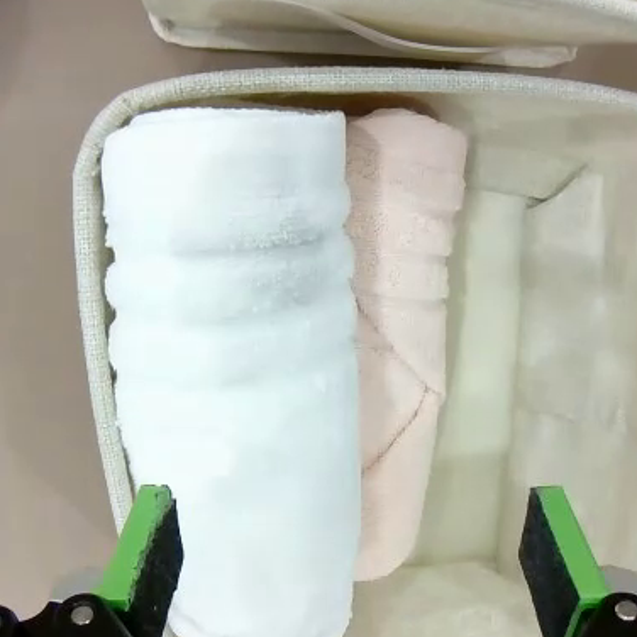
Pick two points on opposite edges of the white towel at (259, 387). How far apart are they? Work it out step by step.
True size ≈ 7.8 cm
Opposite edges: (115, 393), (357, 383)
Size in the image = √((357 - 115)² + (393 - 383)²) = 242 px
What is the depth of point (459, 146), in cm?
22.8
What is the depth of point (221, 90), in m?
0.169
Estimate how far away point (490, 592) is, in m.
0.332
